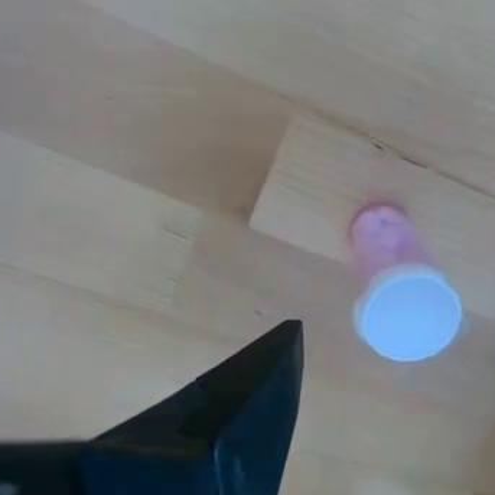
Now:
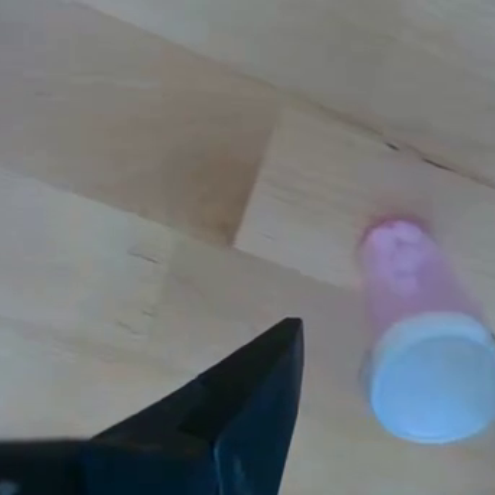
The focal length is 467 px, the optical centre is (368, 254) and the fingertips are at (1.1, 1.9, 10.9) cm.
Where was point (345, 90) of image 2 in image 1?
[340, 100]
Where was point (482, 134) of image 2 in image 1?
[449, 139]
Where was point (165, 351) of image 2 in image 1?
[186, 313]
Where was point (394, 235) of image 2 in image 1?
[379, 218]
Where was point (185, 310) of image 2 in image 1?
[205, 279]
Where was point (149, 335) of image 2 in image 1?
[174, 298]
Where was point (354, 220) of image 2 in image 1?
[346, 205]
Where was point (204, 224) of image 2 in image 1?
[224, 206]
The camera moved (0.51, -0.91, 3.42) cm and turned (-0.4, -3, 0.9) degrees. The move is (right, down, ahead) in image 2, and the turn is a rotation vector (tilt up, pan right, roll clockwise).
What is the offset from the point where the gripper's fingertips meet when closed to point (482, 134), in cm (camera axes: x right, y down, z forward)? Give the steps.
Same point in image 1: (449, 139)
Lens distortion: small
Corrected for the turn = (449, 139) rotated by (0.4, 3, -0.9) degrees = (473, 133)
Shift in x = 473 - 482 = -9 px, too small to triangulate
Depth by eye ~ 13.0 cm
Right of the camera = (x - centre x) * depth / focal length = (482 - 368) * 13.0 / 467 = 3.2 cm
Down from the camera = (y - centre y) * depth / focal length = (134 - 254) * 13.0 / 467 = -3.3 cm
From the fingertips = (right, down, depth) - fingertips = (3.2, -3.3, 13.0) - (1.1, 1.9, 10.9) = (2.1, -5.2, 2.1) cm
Between the fingers? no
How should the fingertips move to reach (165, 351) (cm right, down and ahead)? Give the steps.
Same point in image 1: (186, 313)
Lens distortion: small
Corrected for the turn = (186, 313) rotated by (0.4, 3, -0.9) degrees = (215, 311)
Shift in x = 215 - 165 = 50 px
Pixels from centre = 215 - 368 = -153 px
Depth = (focal length * move right - pixels from centre * move ahead) / shift = (467 * 0.51 - (-153) * 3.42) / 50 = (238.17 - (-523.26)) / 50 = 761.43 / 50 = 15.2 cm
Right of the camera = (x - centre x) * depth / focal length = (165 - 368) * 15.2 / 467 = -6.6 cm
Down from the camera = (y - centre y) * depth / focal length = (351 - 254) * 15.2 / 467 = 3.2 cm
From the fingertips = (right, down, depth) - fingertips = (-6.6, 3.2, 15.2) - (1.1, 1.9, 10.9) = (-7.7, 1.3, 4.3) cm
Between the fingers? no
